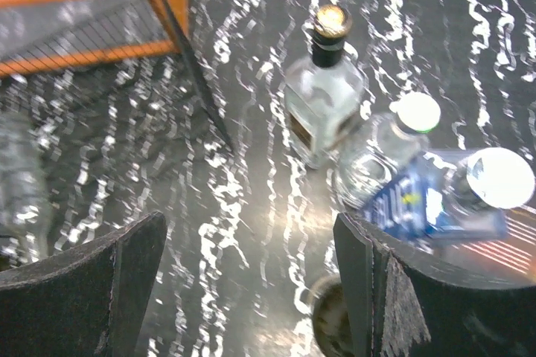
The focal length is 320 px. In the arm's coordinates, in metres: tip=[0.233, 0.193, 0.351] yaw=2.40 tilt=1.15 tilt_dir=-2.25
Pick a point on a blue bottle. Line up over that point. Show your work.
Blue bottle: at (441, 204)
Where the gripper would land: (290, 254)
Offset right in the picture ≈ 0.110 m
Offset up in the picture ≈ 0.016 m
Picture right, in the arm's axes = (cos(yaw), sin(yaw)) = (cos(2.40), sin(2.40)) = (-0.737, 0.675)
Picture up, in the arm's axes = (-sin(yaw), cos(yaw)) = (-0.675, -0.737)
Move = offset right × picture right + offset up × picture up = 0.110 × (-0.737, 0.675) + 0.016 × (-0.675, -0.737) = (-0.092, 0.062) m
New position = tip + move = (0.233, 0.193) + (-0.092, 0.062) = (0.141, 0.255) m
Length of the move = √((-0.092)² + 0.062²) = 0.111 m
Lined up before moving (within 0.02 m)? 0.111 ≥ 0.02, so no
